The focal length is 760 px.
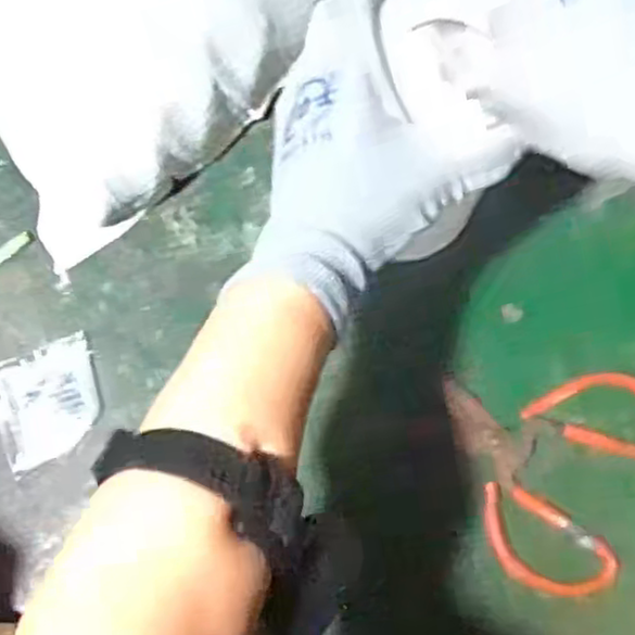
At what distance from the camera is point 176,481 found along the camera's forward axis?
0.25m

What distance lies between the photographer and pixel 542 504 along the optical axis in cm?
51.7

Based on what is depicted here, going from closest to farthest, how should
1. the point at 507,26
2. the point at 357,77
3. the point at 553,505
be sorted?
the point at 507,26
the point at 357,77
the point at 553,505

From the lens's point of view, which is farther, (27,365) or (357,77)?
(27,365)

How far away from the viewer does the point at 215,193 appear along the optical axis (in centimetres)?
56.7

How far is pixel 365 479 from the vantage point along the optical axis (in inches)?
21.00

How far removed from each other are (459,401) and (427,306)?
6.9 cm

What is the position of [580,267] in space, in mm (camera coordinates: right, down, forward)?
(167, -27, 543)

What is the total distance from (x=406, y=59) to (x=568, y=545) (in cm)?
32.0

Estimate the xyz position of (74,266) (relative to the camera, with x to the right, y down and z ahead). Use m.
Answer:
(-0.179, -0.037, 0.553)

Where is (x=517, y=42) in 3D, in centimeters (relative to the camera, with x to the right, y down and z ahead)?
(6.8, -9.4, 30.7)

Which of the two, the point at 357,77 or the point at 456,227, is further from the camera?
the point at 456,227

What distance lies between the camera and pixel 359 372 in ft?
1.77

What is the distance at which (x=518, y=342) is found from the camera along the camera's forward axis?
551mm

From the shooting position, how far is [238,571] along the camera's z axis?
0.25 metres

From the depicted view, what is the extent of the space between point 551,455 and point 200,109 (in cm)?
32.1

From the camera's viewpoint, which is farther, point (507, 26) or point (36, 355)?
point (36, 355)

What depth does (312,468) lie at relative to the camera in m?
0.52

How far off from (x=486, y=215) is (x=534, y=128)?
9.04 inches

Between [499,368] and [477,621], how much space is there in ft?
0.57

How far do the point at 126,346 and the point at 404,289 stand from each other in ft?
0.65

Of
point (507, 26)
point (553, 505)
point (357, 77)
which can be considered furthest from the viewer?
point (553, 505)

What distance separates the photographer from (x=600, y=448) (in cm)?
53.2
